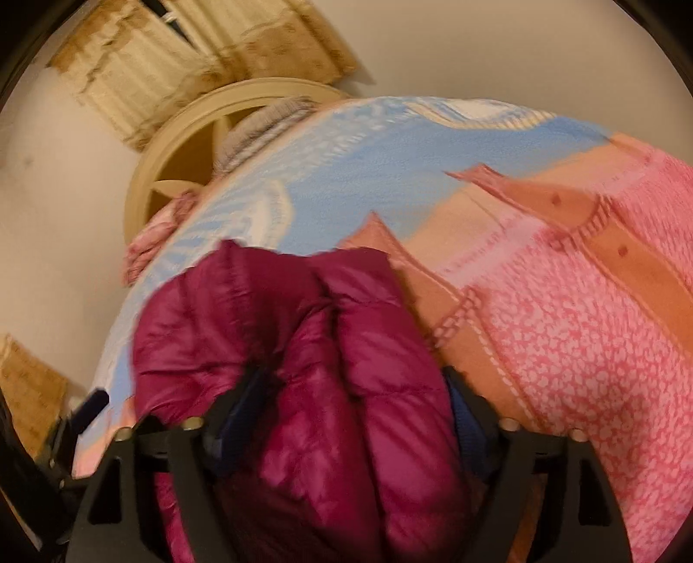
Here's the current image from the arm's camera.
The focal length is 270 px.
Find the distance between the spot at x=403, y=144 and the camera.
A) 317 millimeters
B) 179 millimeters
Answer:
A)
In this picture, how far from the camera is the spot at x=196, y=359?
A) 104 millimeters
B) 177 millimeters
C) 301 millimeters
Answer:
A)
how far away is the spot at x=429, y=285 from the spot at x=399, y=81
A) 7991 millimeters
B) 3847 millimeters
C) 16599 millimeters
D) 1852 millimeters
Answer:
D)
